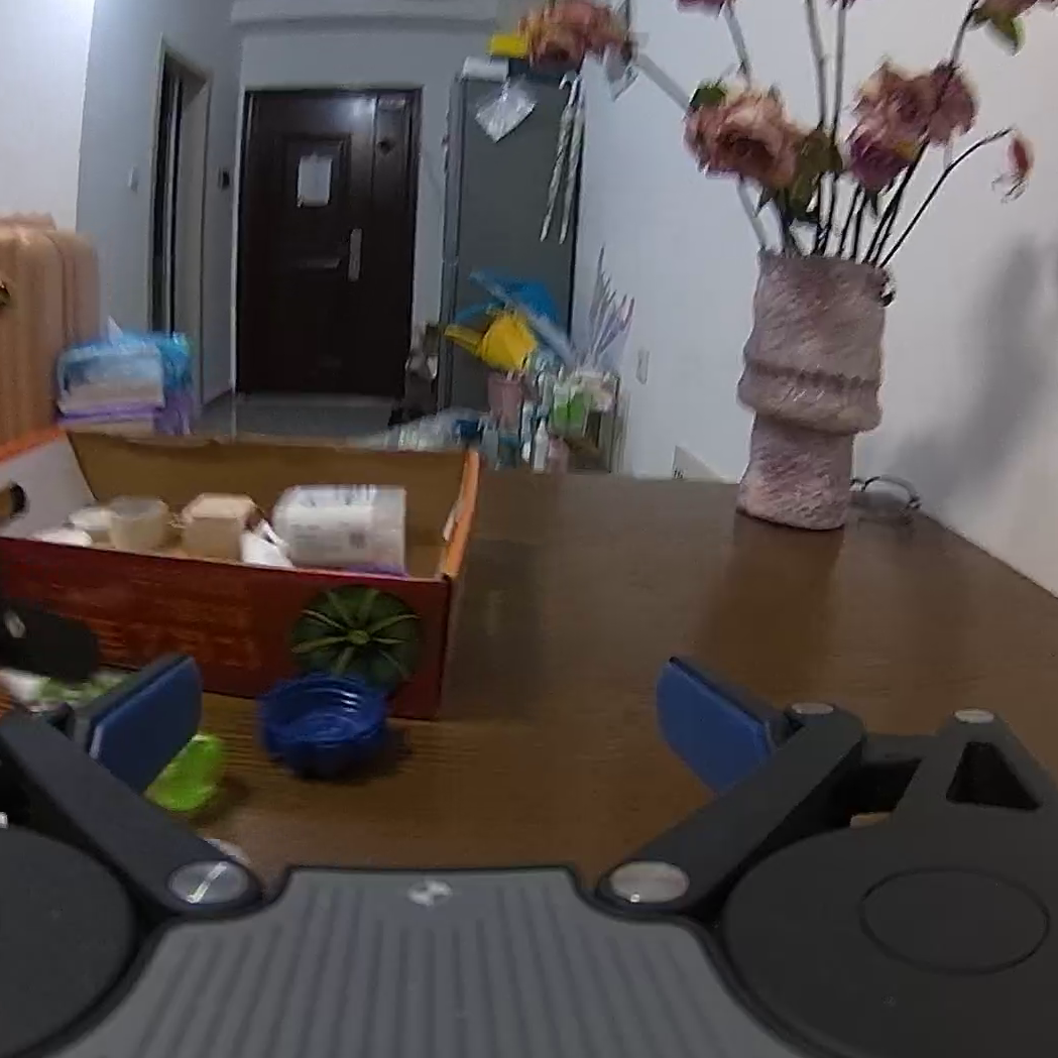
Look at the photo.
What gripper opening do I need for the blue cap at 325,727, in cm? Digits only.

5.3

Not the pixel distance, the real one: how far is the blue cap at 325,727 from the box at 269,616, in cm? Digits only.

5.5

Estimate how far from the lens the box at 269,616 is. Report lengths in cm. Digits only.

31.9

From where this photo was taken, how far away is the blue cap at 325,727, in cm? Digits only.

29.6

